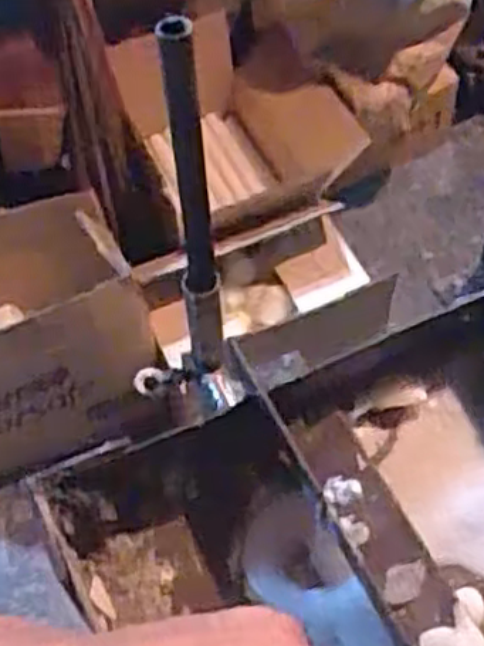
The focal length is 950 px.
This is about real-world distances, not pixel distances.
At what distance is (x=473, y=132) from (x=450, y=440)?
154.0cm

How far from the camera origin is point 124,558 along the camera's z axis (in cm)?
31.5

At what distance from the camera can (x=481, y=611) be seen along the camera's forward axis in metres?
0.30

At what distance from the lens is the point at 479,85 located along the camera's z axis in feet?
5.83

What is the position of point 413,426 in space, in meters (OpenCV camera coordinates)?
(0.061, 0.037, 0.334)

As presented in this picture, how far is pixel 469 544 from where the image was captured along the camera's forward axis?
0.31 m

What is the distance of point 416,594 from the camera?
28.5cm

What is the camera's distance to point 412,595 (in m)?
0.28

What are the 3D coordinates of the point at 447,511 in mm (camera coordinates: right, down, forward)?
(69, 64, 314)

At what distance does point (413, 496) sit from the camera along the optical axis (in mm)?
317

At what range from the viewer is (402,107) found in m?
1.54

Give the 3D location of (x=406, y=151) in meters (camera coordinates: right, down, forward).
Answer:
(0.313, -0.324, 1.790)

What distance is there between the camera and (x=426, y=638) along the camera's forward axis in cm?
27.8
